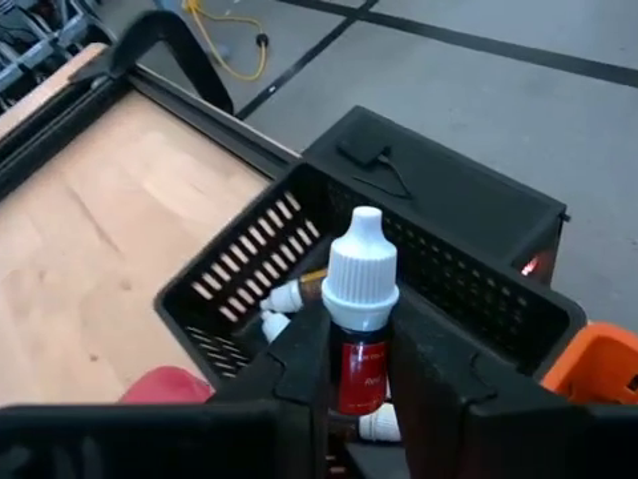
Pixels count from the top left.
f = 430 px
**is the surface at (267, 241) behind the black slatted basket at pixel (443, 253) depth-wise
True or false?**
True

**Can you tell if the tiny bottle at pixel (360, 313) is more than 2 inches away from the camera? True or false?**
True

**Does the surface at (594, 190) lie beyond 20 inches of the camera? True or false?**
True

